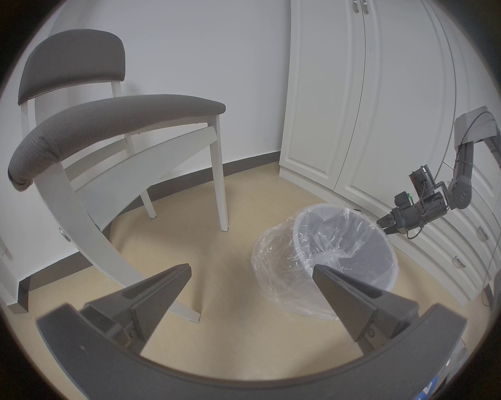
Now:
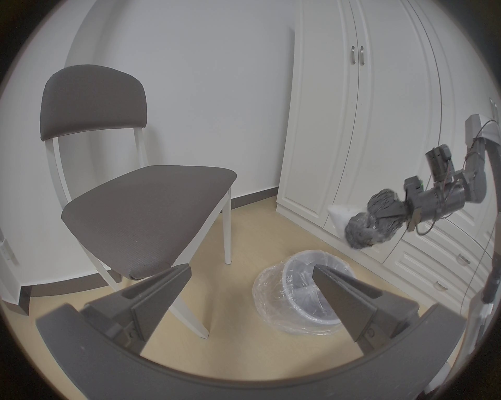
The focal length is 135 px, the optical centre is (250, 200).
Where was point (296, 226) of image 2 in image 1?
[302, 190]
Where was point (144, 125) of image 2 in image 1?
[122, 78]
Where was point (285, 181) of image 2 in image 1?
[288, 139]
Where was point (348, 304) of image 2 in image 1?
on the gripper
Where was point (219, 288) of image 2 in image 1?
[213, 259]
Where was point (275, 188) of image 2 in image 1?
[277, 152]
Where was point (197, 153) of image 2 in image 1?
hidden
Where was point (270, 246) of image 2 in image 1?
[274, 211]
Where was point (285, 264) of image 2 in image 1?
[296, 219]
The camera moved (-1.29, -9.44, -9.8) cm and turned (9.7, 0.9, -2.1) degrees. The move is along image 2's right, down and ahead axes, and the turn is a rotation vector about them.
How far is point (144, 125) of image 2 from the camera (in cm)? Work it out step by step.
In image 1: (122, 78)
Lens distortion: too large to triangulate
Depth by eye ≈ 39.0 cm
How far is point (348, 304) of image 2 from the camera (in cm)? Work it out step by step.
In image 1: it moves with the camera, so can't triangulate
Depth by eye ≈ 4.5 cm
